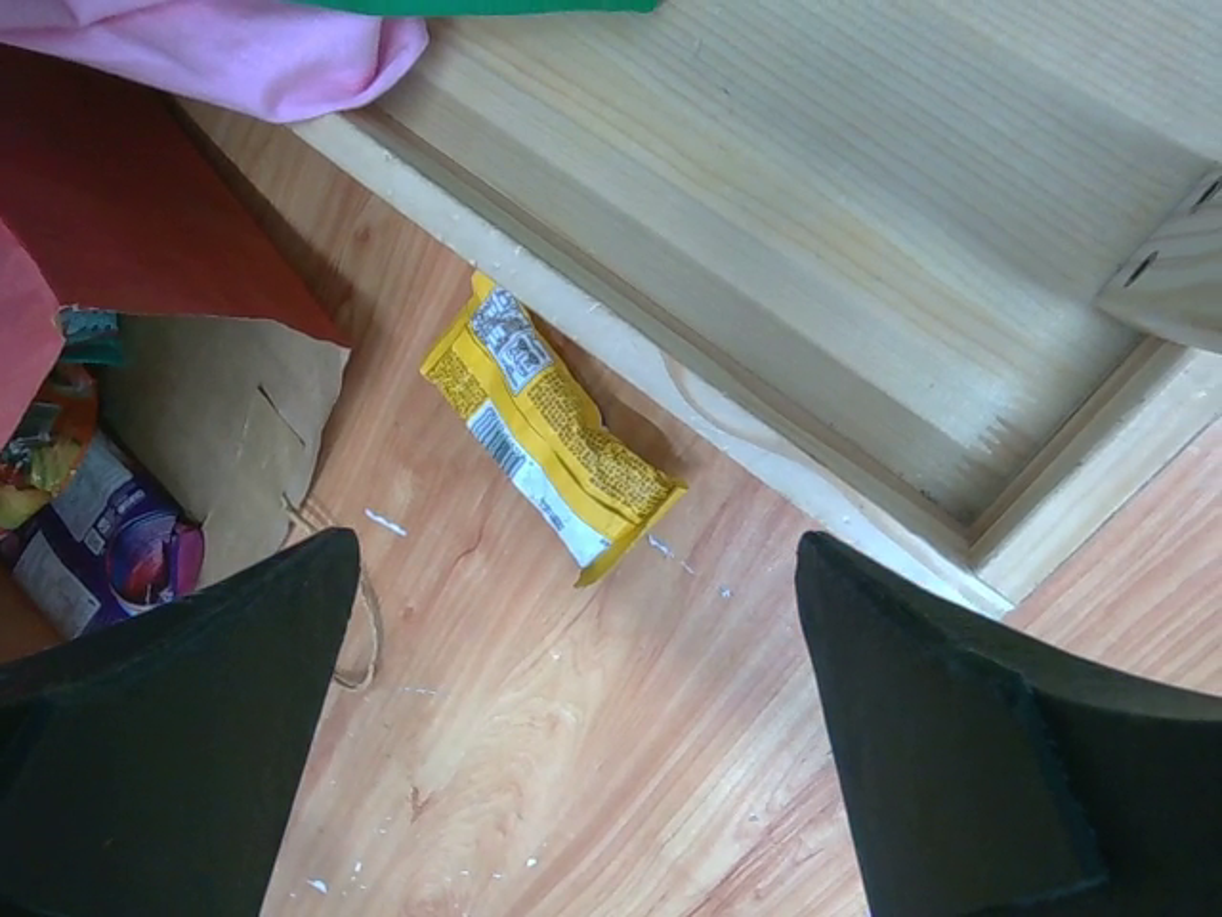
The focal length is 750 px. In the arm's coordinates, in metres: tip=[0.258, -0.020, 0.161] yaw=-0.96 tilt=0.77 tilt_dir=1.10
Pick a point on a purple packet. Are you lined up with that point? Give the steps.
Purple packet: pixel (105, 554)
Going straight down, the gripper lands at: (748, 434)
Gap right in the image ≈ -0.355 m
Gap up in the image ≈ -0.091 m
Image right, in the arm's axes = (cos(yaw), sin(yaw)) = (cos(-0.96), sin(-0.96)) = (0.574, -0.819)
Image up, in the arm's axes = (-sin(yaw), cos(yaw)) = (0.819, 0.574)
Move = gap right * image right + gap up * image up = -0.355 * (0.574, -0.819) + (-0.091) * (0.819, 0.574) = (-0.278, 0.239) m
Target = tip + move = (0.258, -0.020) + (-0.278, 0.239) = (-0.020, 0.219) m
Length of the move = sqrt((-0.278)^2 + 0.239^2) = 0.367 m
Lined up (within 0.02 m)? 0.367 >= 0.02, so no
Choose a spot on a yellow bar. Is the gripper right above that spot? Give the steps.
Yellow bar: pixel (545, 430)
Going straight down, the gripper lands at: (748, 434)
Gap right in the image ≈ -0.075 m
Gap up in the image ≈ 0.000 m
Image right, in the arm's axes = (cos(yaw), sin(yaw)) = (cos(-0.96), sin(-0.96)) = (0.574, -0.819)
Image up, in the arm's axes = (-sin(yaw), cos(yaw)) = (0.819, 0.574)
Move = gap right * image right + gap up * image up = -0.075 * (0.574, -0.819) + 0.000 * (0.819, 0.574) = (-0.043, 0.061) m
Target = tip + move = (0.258, -0.020) + (-0.043, 0.061) = (0.215, 0.041) m
Length of the move = sqrt((-0.043)^2 + 0.061^2) = 0.075 m
Lined up (within 0.02 m)? 0.075 >= 0.02, so no
